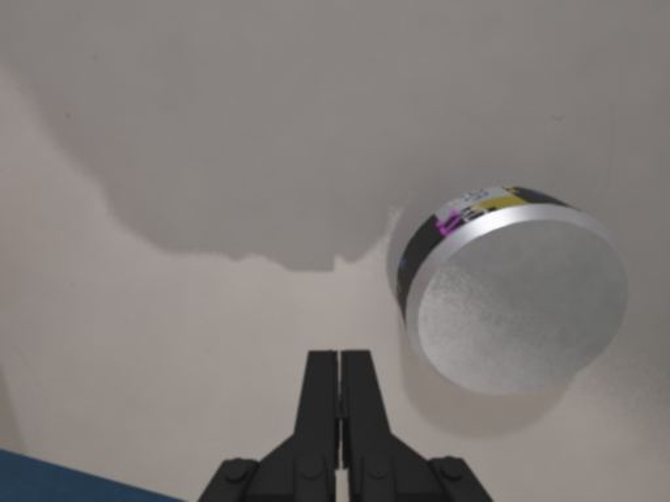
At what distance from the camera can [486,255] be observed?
0.130 m

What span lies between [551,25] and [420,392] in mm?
174

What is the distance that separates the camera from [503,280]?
0.439 ft

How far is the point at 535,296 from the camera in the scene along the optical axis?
136 mm

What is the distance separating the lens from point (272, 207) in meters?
0.161

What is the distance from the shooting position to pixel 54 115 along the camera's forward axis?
5.81 inches

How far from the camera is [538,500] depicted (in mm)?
233

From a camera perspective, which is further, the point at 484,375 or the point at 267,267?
the point at 267,267

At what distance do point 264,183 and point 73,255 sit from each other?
9.7 centimetres

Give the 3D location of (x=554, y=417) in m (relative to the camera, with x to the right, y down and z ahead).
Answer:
(0.122, 0.093, 0.206)

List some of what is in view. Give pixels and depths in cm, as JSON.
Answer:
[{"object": "can", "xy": [512, 290], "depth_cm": 13.6}]

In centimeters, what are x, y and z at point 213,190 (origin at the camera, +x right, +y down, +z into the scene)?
(-5.2, -2.6, 15.8)

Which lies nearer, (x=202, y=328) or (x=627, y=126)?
(x=627, y=126)

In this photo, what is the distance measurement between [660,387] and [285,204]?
8.56 inches

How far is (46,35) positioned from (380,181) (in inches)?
5.36

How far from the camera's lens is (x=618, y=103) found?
14.3cm

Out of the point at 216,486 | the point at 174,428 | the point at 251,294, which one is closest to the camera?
the point at 216,486

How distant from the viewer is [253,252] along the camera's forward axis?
17.0cm
